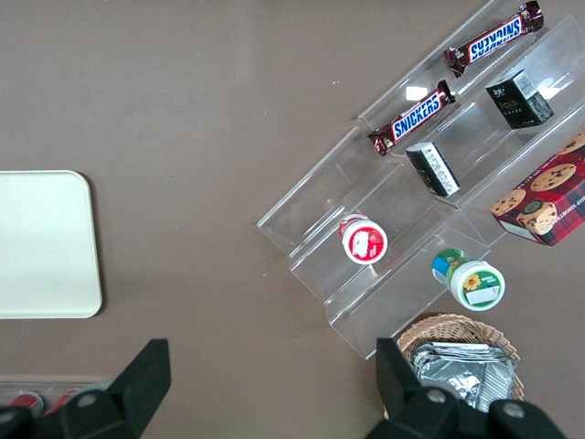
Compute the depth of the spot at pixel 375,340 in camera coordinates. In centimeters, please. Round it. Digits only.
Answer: 54
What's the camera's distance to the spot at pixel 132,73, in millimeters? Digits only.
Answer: 577
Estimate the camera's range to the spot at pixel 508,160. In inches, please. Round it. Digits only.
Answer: 18
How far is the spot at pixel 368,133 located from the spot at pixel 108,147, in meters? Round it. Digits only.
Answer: 0.42
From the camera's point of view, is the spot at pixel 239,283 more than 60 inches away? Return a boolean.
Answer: False
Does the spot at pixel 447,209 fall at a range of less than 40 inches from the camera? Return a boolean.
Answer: True
